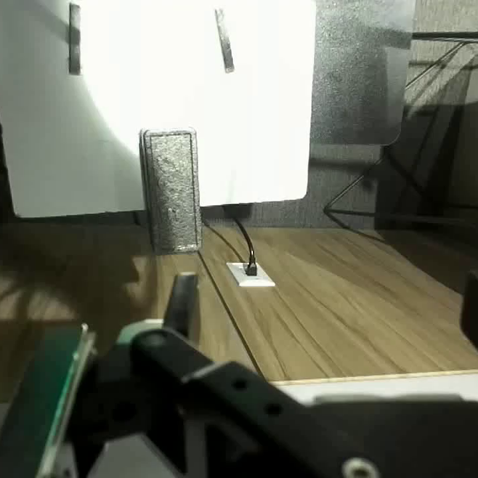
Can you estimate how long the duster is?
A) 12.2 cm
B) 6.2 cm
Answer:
A)
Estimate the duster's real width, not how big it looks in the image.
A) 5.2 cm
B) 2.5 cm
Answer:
A)
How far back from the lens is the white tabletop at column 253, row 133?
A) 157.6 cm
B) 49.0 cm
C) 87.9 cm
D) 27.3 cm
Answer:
B)
